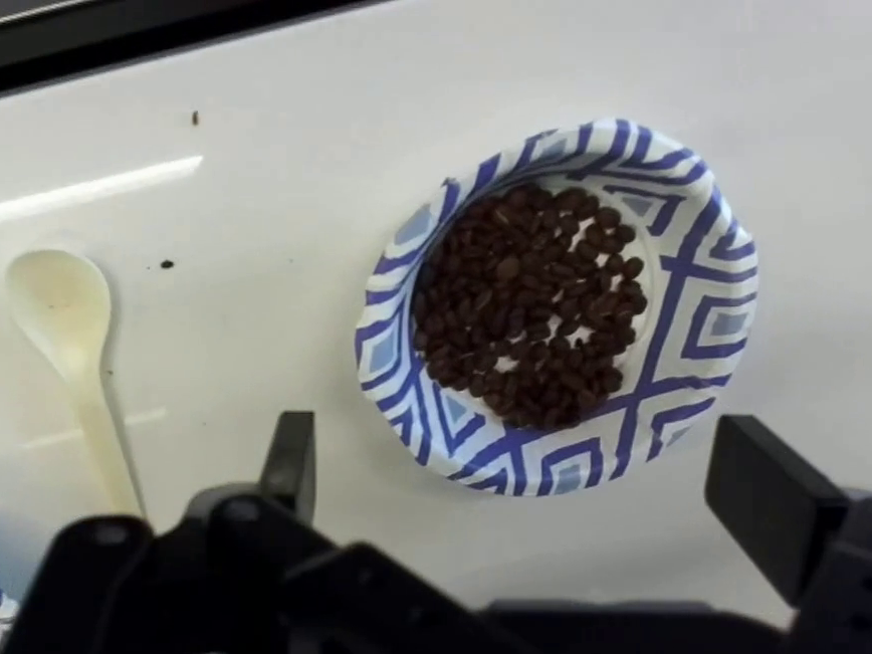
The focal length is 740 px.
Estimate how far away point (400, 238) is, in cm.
24.8
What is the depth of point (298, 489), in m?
0.126
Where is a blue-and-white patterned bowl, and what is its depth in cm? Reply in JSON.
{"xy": [610, 157], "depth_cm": 24.9}
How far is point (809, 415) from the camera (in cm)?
35.0
